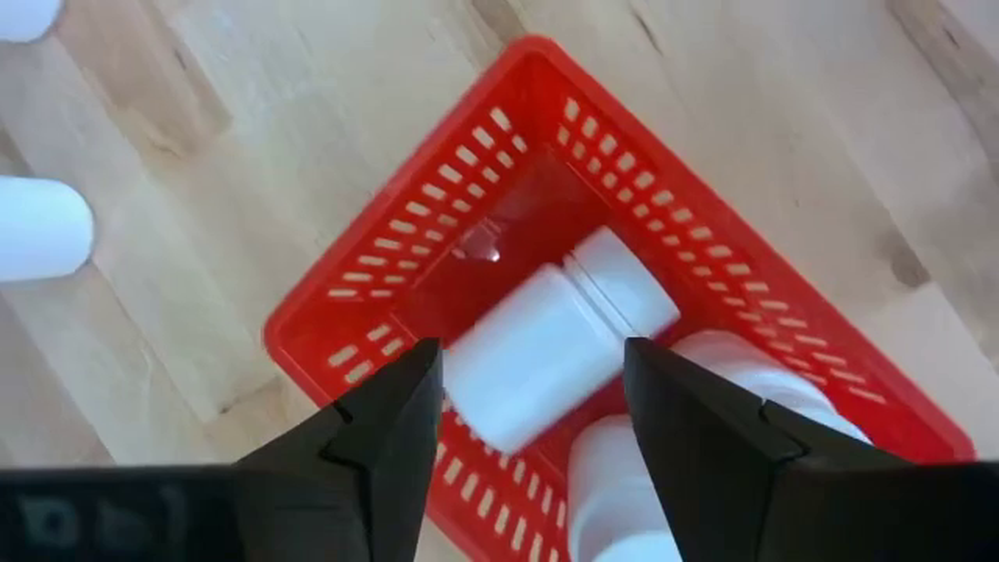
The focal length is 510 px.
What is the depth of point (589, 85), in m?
0.125
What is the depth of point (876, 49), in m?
0.166
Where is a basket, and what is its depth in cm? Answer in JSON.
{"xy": [539, 166], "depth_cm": 18.2}
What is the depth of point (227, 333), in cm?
20.8
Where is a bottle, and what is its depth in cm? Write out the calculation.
Position in the image: (536, 358)
Edge pixels: (464, 417), (644, 265)
Size in the image = √((644 - 464)² + (417 - 265)²) = 236 px
Real size ≈ 7.0 cm
Distance = focal length · real size / size in the image = 510 · 7.0 / 236 = 15.1 cm
